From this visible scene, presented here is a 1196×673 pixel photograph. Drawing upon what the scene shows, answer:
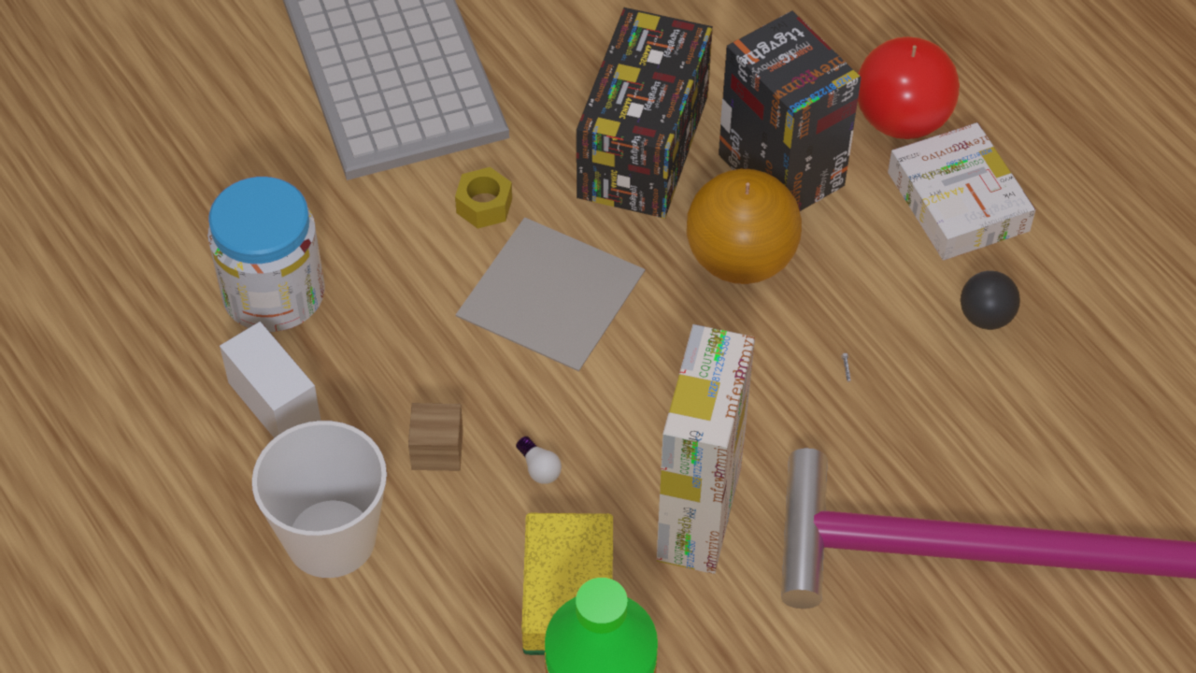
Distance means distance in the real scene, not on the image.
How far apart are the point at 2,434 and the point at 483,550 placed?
13.90 inches

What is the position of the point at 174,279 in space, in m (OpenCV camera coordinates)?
(-0.313, -0.042, 1.634)

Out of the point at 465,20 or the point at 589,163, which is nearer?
the point at 589,163

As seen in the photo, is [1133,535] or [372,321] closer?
[1133,535]

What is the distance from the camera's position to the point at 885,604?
1481 mm

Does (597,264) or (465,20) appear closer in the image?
(597,264)

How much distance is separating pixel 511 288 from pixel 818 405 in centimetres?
24.2

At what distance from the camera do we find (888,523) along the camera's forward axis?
148.7cm

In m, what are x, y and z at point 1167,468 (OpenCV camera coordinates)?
(0.397, 0.092, 1.543)

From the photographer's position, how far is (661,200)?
1650 millimetres

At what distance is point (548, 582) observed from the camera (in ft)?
4.76

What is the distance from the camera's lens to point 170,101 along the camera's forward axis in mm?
1733

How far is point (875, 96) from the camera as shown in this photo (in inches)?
65.71

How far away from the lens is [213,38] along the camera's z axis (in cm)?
177.1

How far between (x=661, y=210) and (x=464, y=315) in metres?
0.17

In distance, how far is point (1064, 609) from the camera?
147.9 cm

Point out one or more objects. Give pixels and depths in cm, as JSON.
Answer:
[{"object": "bulb", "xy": [539, 461], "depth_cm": 151.8}, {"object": "jar", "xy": [265, 253], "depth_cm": 153.0}]

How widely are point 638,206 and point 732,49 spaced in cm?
14.4
